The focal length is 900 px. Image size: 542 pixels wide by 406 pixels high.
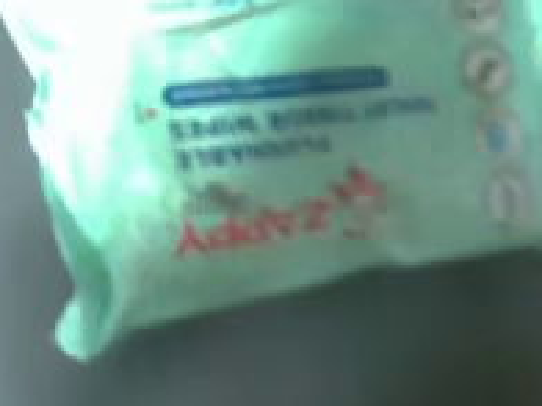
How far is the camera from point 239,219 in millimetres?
184

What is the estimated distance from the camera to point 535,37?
0.211m

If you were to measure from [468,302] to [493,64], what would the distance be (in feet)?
0.202

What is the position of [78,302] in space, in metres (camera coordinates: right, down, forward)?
(-0.035, 0.019, 0.181)

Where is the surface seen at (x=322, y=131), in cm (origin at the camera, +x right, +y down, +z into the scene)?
(1.1, -1.5, 19.0)

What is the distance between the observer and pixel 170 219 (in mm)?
180

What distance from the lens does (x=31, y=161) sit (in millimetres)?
195

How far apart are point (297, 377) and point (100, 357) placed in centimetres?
4.4

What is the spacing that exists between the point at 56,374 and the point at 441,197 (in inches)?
3.49

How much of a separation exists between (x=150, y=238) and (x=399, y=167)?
2.16 inches

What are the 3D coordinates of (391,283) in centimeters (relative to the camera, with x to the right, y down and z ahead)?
(3.0, 2.0, 21.9)

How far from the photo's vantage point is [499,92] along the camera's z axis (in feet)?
0.674

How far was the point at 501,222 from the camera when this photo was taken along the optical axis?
20.7cm

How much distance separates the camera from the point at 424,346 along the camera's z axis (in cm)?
22.2

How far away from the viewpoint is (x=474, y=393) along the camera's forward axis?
225 millimetres

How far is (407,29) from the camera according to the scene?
19.8 centimetres
